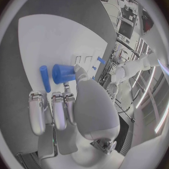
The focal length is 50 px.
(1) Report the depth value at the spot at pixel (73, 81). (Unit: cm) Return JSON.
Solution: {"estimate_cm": 19.7}
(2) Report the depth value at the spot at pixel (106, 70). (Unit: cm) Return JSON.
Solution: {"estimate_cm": 72.4}
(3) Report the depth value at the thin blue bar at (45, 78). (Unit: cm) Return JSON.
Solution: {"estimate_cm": 8.1}
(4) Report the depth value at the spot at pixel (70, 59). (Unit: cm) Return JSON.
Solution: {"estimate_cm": 12.2}
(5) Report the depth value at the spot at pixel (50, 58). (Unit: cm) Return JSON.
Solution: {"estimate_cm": 7.8}
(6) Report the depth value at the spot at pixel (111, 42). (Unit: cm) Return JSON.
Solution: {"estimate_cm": 34.9}
